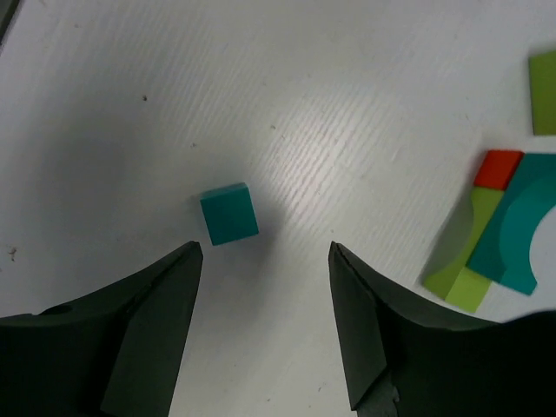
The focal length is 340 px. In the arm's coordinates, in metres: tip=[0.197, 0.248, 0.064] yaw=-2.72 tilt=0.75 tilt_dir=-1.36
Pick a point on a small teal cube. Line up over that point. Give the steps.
Small teal cube: at (228, 212)
Going straight down, the gripper lands at: (254, 234)
Error right in the image ≈ -0.013 m
Error up in the image ≈ 0.012 m
Image right, in the arm's axes = (cos(yaw), sin(yaw)) = (cos(-2.72), sin(-2.72)) = (-0.912, -0.409)
Image up, in the arm's axes = (-sin(yaw), cos(yaw)) = (0.409, -0.912)
Move = error right * image right + error up * image up = -0.013 * (-0.912, -0.409) + 0.012 * (0.409, -0.912) = (0.017, -0.006) m
Goal = tip + move = (0.197, 0.248) + (0.017, -0.006) = (0.214, 0.242) m
Length of the move = sqrt(0.017^2 + (-0.006)^2) = 0.018 m
Lined up before moving (within 0.02 m)? 0.018 < 0.02, so yes
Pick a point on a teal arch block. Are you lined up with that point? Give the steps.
Teal arch block: at (499, 258)
Going straight down, the gripper lands at: (254, 234)
Error right in the image ≈ 0.130 m
Error up in the image ≈ -0.012 m
Image right, in the arm's axes = (cos(yaw), sin(yaw)) = (cos(-2.72), sin(-2.72)) = (-0.912, -0.409)
Image up, in the arm's axes = (-sin(yaw), cos(yaw)) = (0.409, -0.912)
Move = error right * image right + error up * image up = 0.130 * (-0.912, -0.409) + (-0.012) * (0.409, -0.912) = (-0.123, -0.042) m
Goal = tip + move = (0.197, 0.248) + (-0.123, -0.042) = (0.074, 0.206) m
Length of the move = sqrt((-0.123)^2 + (-0.042)^2) = 0.130 m
Lined up (within 0.02 m)? 0.130 >= 0.02, so no
